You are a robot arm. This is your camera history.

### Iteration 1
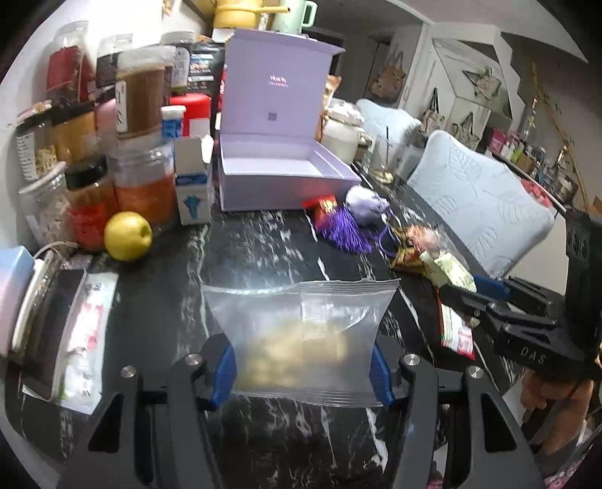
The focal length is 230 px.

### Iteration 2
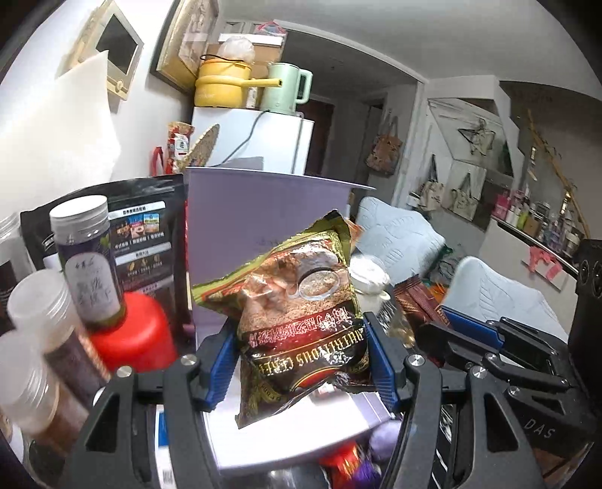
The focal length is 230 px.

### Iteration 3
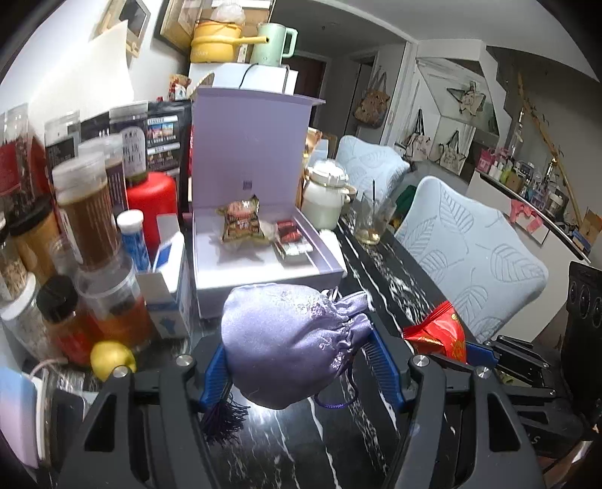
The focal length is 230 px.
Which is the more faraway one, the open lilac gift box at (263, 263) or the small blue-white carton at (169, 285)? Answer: The open lilac gift box is farther.
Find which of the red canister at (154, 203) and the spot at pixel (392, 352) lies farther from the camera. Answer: Looks like the red canister at (154, 203).
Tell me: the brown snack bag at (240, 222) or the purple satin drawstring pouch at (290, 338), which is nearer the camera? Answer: I'd say the purple satin drawstring pouch.
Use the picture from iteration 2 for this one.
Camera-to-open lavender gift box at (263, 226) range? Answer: Depth: 30.0 centimetres.
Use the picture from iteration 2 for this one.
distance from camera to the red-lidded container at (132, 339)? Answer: It's roughly 16.5 centimetres from the lens.
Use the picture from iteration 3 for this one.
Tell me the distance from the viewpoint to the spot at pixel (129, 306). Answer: 19.6 centimetres or so.
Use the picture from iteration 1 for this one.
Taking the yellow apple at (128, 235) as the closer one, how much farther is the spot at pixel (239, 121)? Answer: About 23.0 centimetres.
